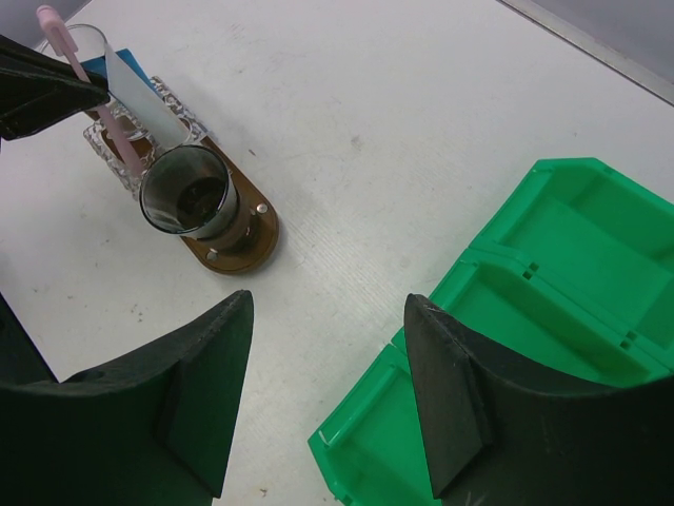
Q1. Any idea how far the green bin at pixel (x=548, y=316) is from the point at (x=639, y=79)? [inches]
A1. 12.3 inches

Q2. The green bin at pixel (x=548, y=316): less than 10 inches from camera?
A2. no

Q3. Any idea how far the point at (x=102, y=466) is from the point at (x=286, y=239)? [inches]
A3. 16.5 inches

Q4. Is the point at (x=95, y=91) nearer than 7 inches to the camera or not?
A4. no

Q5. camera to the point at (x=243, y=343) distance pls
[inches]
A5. 5.4 inches

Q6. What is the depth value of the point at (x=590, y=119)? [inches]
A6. 18.0 inches

